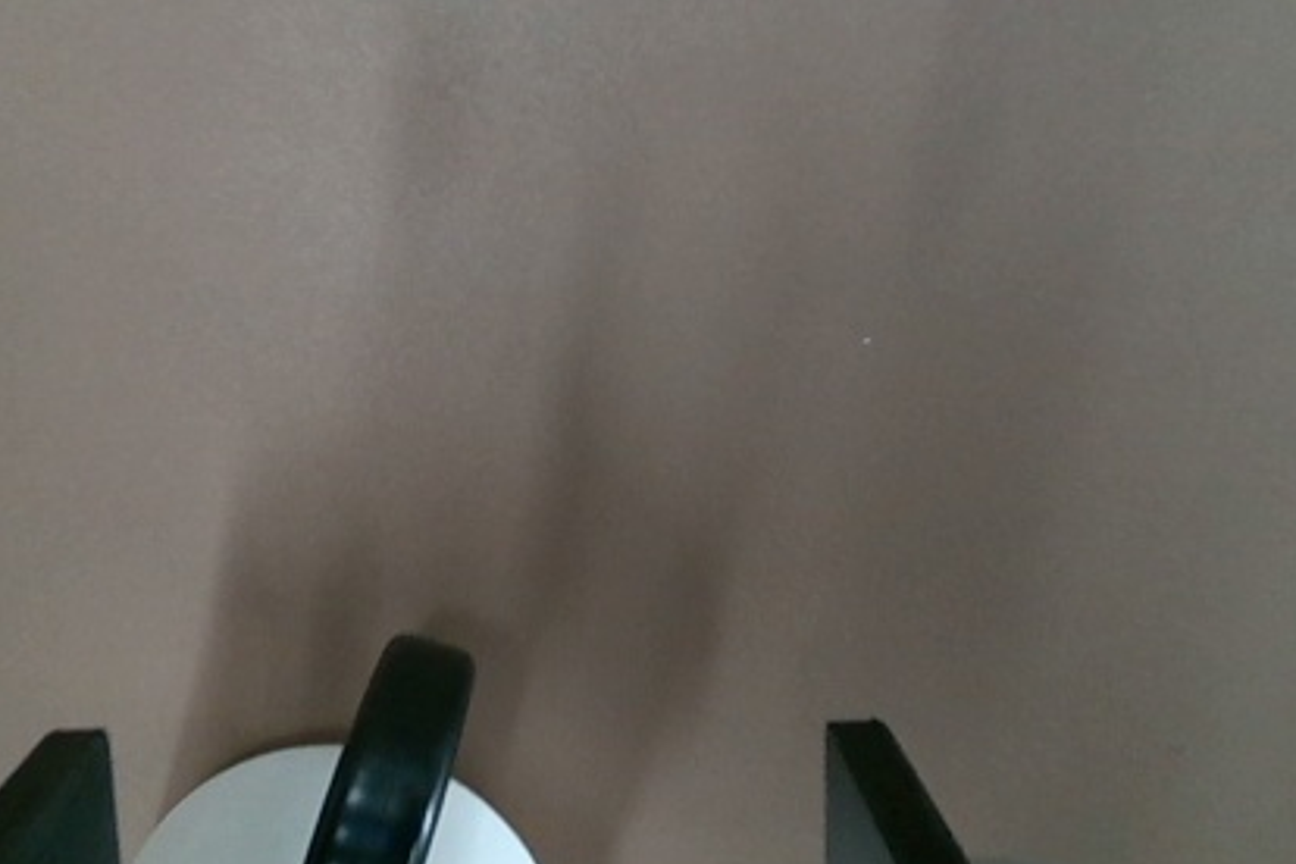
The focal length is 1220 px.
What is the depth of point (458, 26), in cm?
22.0
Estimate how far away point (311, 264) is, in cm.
22.7
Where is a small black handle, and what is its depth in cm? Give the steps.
Location: (380, 812)
Edges: (327, 800), (434, 835)
Size in pixels = sqrt((434 - 327)**2 + (835 - 800)**2) = 113 px
Physical size ~ 1.7 cm
Depth = focal length * physical size / size in pixels = 1220 * 1.7 / 113 = 18.4 cm
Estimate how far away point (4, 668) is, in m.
0.24
